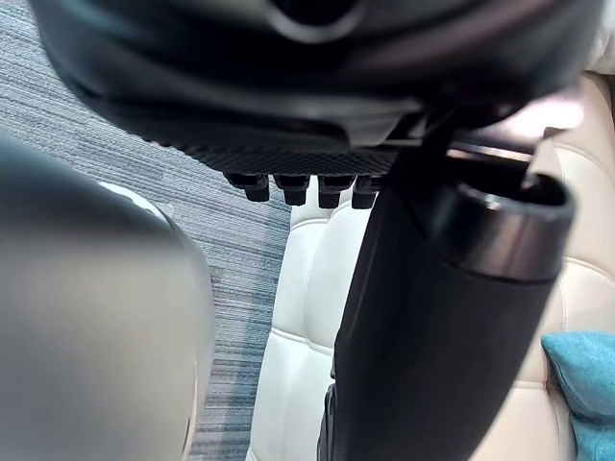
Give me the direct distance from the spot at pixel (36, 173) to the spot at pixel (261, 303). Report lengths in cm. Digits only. 49.4
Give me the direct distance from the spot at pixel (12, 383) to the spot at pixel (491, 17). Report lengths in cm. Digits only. 16.4
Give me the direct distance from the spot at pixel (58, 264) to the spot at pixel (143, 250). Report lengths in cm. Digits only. 7.5
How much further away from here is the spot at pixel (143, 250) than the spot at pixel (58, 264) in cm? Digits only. 7.4
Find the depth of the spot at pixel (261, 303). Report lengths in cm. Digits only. 60.9
